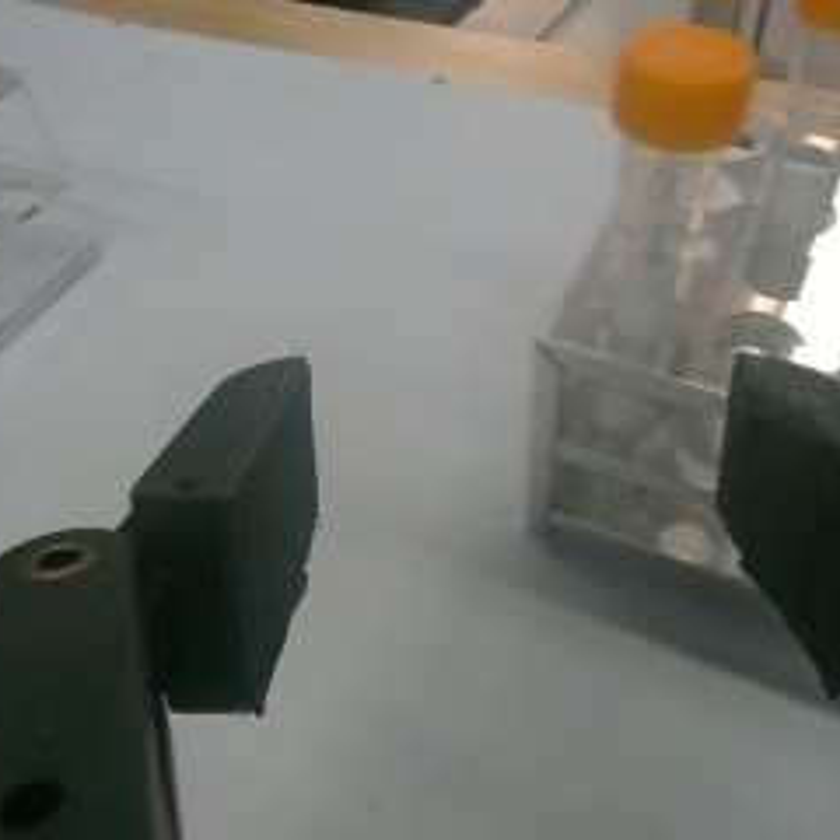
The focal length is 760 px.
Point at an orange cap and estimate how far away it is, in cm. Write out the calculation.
Position in the image: (684, 82)
Opposite edges: (620, 76), (748, 99)
Apparent size = sqrt((748 - 620)^2 + (99 - 76)^2) = 130 px
Physical size: about 1.9 cm
Depth = focal length * physical size / apparent size = 760 * 1.9 / 130 = 11.1 cm
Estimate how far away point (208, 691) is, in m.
0.08
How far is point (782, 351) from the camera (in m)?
0.15
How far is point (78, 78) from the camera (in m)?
0.39
